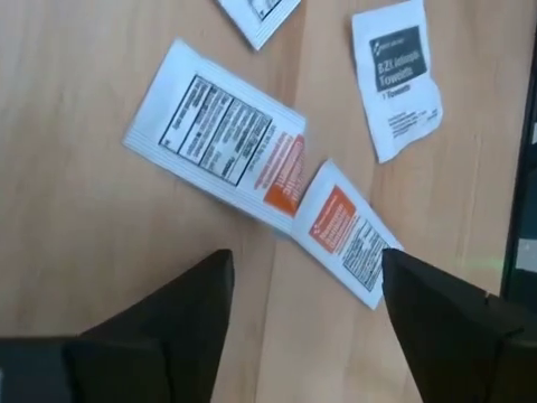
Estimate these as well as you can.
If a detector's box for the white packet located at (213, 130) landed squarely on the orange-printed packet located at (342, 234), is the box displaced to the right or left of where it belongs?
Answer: right
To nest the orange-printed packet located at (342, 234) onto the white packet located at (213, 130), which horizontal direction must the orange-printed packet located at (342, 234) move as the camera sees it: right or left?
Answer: left
